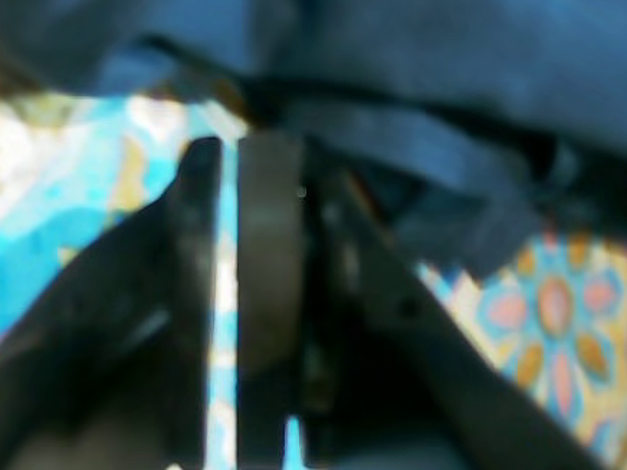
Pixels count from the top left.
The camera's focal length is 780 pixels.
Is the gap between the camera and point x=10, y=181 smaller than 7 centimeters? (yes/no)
No.
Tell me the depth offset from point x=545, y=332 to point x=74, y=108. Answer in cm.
-8.1
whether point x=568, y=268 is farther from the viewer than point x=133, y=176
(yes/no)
Yes.
